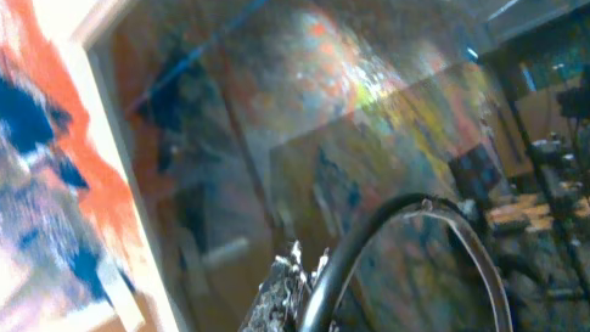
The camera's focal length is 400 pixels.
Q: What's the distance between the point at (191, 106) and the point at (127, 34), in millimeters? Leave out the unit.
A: 299
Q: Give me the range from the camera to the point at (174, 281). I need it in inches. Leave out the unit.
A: 43.9
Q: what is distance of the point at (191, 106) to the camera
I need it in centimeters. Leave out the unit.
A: 105.2
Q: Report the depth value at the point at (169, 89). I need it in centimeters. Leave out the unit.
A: 108.4
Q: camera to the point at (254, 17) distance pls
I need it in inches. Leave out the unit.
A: 35.8
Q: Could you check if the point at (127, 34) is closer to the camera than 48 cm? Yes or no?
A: no
